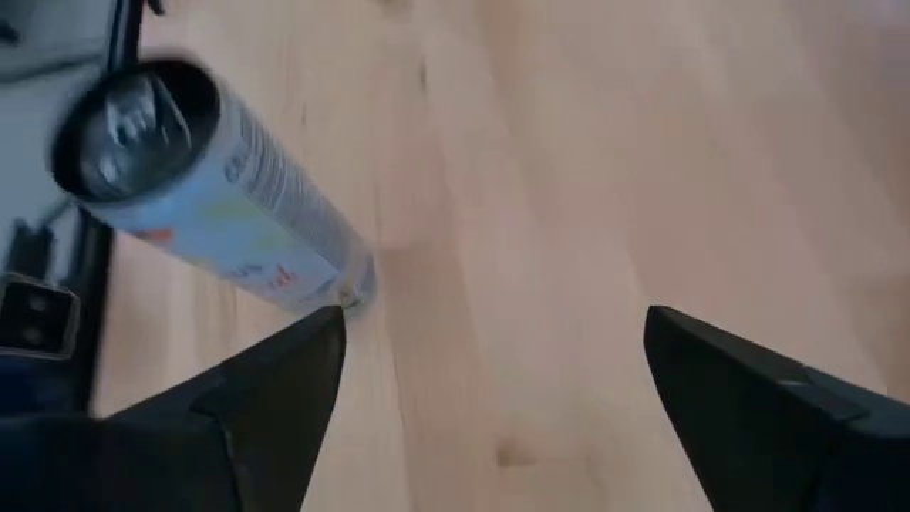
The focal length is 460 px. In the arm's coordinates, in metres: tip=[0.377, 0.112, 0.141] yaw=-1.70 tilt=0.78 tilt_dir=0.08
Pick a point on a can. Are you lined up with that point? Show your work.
Can: pixel (168, 162)
Spot straight below the gripper: (527, 400)
Gap right in the image ≈ -0.091 m
Gap up in the image ≈ 0.050 m
Image right, in the arm's axes = (cos(yaw), sin(yaw)) = (cos(-1.70), sin(-1.70)) = (-0.129, -0.992)
Image up, in the arm's axes = (-sin(yaw), cos(yaw)) = (0.992, -0.129)
Move = gap right × image right + gap up × image up = -0.091 × (-0.129, -0.992) + 0.050 × (0.992, -0.129) = (0.061, 0.084) m
Target = tip + move = (0.377, 0.112) + (0.061, 0.084) = (0.438, 0.196) m
Distance to move = √(0.061² + 0.084²) = 0.104 m
Lined up (within 0.02 m)? 0.104 ≥ 0.02, so no
